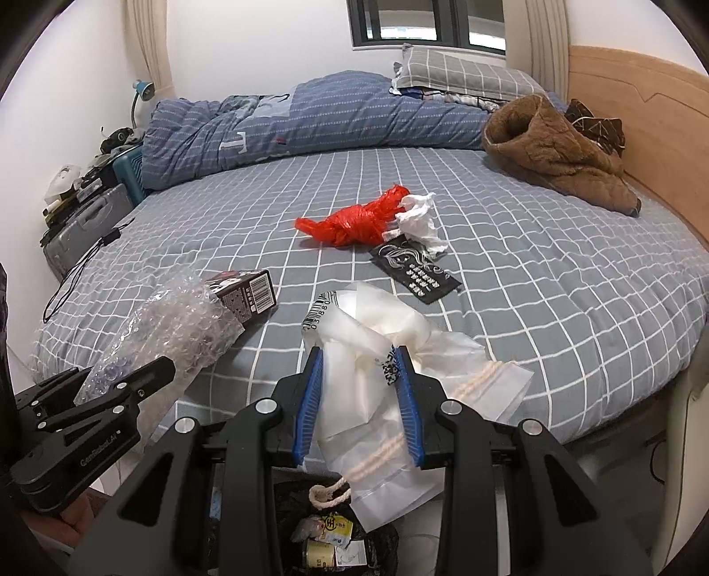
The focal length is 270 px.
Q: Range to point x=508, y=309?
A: Approximately 28.1 cm.
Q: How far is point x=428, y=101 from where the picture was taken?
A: Approximately 80.4 cm.
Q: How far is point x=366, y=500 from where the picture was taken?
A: Approximately 8.4 cm.
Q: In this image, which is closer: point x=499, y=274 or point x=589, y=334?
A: Point x=589, y=334.
